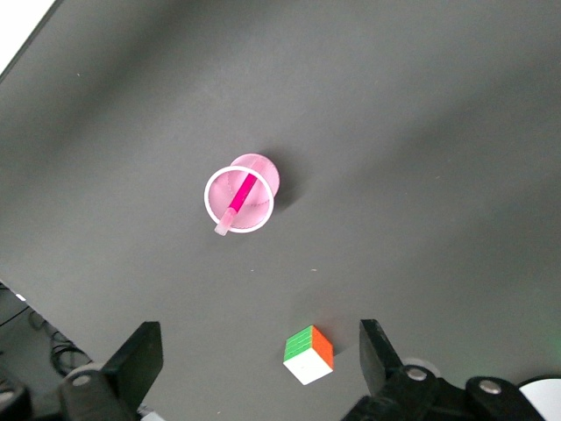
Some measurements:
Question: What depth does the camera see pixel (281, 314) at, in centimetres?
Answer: 60.9 cm.

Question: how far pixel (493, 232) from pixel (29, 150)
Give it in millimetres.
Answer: 743 mm.

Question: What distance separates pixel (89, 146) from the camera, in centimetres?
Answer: 53.5 cm.

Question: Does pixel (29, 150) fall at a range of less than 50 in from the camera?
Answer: Yes.

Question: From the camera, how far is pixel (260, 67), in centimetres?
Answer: 46.3 cm.

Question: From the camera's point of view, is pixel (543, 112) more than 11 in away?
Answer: Yes.

